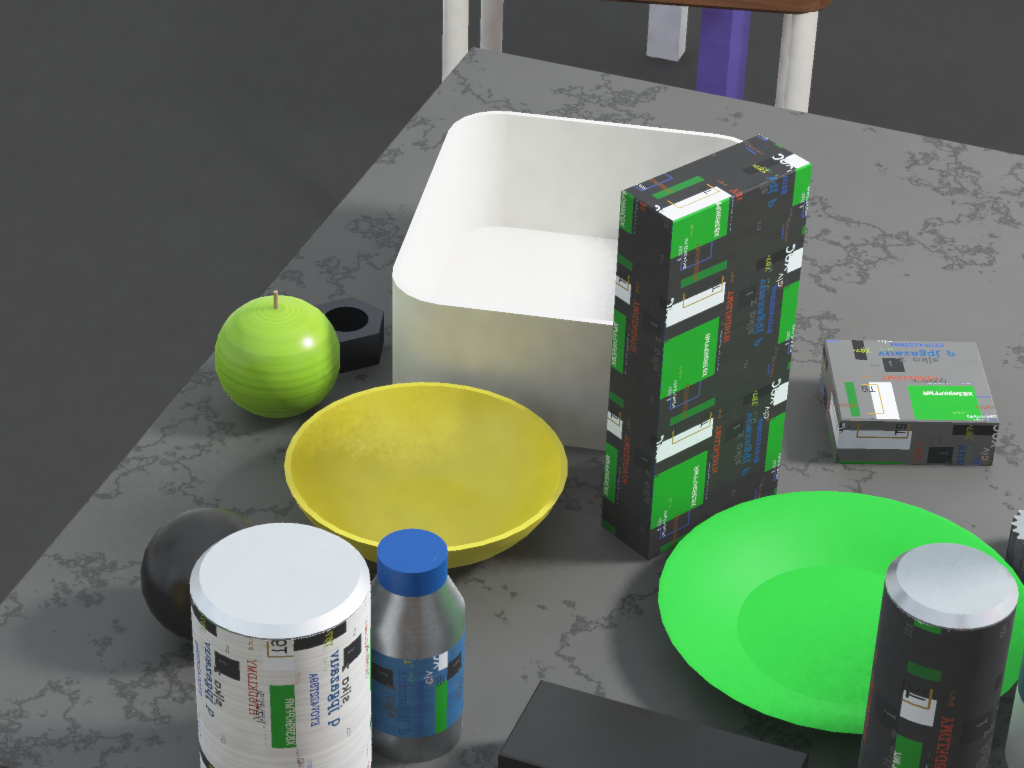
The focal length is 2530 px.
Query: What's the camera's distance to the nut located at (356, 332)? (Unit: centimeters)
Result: About 134.6 centimetres
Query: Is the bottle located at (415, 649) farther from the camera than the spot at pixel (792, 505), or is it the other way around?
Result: The spot at pixel (792, 505)
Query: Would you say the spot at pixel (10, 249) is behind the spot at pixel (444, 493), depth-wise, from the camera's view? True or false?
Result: True
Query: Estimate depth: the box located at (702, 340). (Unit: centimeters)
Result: About 117.1 centimetres
